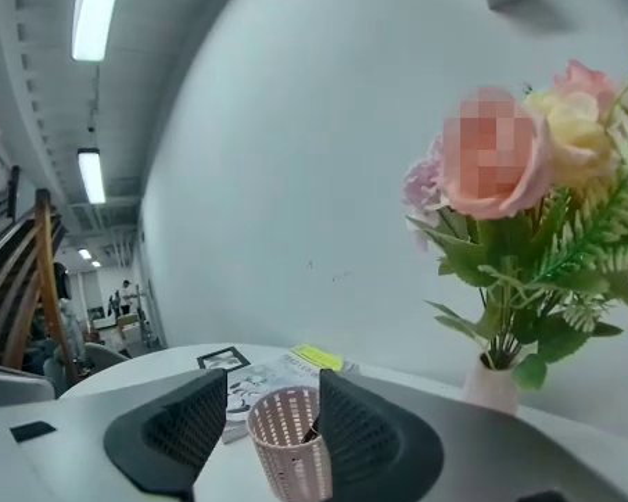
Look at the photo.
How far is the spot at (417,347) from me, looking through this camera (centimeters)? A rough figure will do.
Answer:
34cm
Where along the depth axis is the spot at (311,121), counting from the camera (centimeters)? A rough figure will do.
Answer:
43cm
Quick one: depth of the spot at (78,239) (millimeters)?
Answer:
2491mm
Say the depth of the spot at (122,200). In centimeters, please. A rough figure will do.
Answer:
236cm
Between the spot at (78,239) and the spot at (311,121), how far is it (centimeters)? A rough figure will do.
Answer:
492cm
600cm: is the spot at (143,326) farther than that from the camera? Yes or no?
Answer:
no
